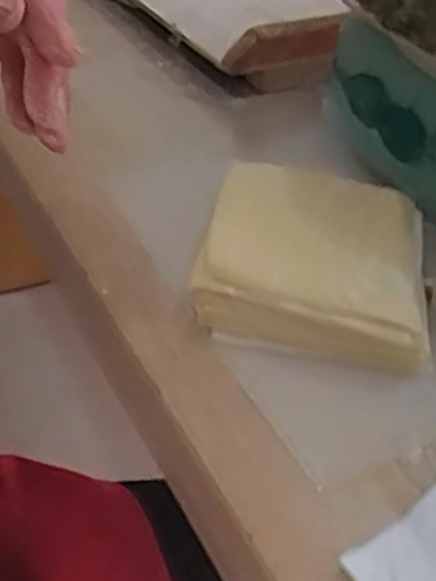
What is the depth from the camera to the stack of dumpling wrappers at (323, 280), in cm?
33.7
